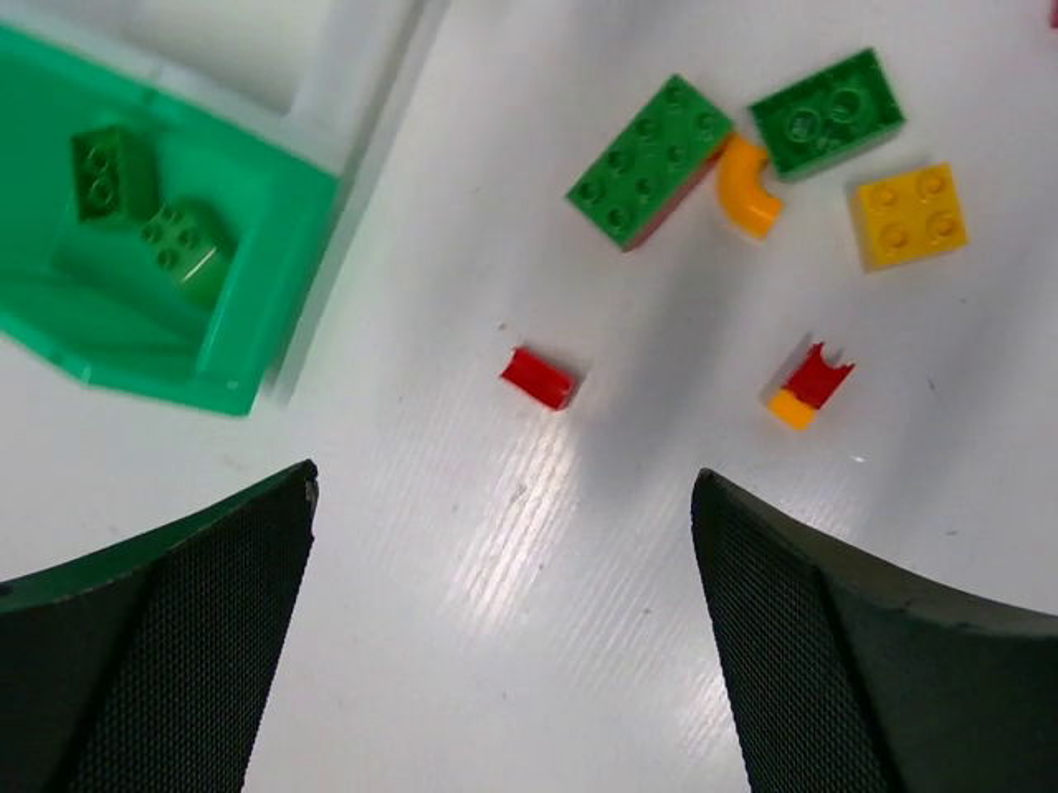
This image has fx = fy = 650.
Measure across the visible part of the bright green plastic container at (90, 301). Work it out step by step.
Actual size ≈ 11.8 cm
Edge pixels: (64, 370), (178, 100)
Size in pixels = √((178 - 64)² + (370 - 100)²) = 293 px
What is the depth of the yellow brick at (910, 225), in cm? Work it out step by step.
Actual size ≈ 3.1 cm
Edge pixels: (898, 176), (918, 257)
Size in pixels = √((918 - 898)² + (257 - 176)²) = 83 px
Depth = focal length · actual size / size in pixels = 650 · 3.1 / 83 = 24.3 cm
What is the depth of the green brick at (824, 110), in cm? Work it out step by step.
Actual size ≈ 3.4 cm
Edge pixels: (808, 76), (847, 157)
Size in pixels = √((847 - 808)² + (157 - 76)²) = 90 px
Depth = focal length · actual size / size in pixels = 650 · 3.4 / 90 = 24.6 cm
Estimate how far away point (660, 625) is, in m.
0.283
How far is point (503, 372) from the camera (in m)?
0.290
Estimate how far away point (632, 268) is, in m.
0.282
